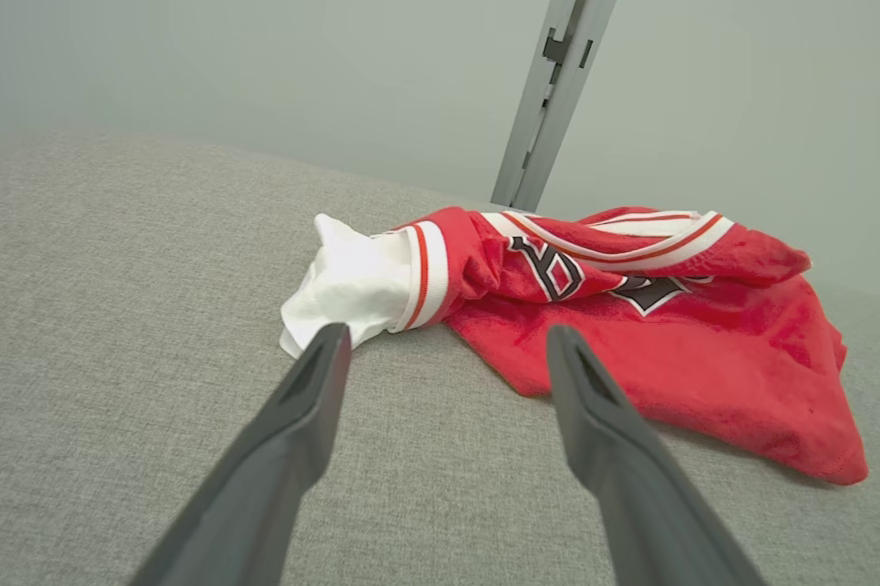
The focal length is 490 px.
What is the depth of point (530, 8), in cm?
61.8
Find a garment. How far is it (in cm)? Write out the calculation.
Location: (674, 320)
Opposite edges: (319, 240), (842, 363)
Size in pixels = sqrt((842 - 319)^2 + (363 - 240)^2) = 537 px
Physical size ≈ 30.4 cm
Distance from the camera = focal length * physical size / size in pixels = 490 * 30.4 / 537 = 27.7 cm
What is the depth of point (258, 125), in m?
0.701
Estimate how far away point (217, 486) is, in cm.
6.7
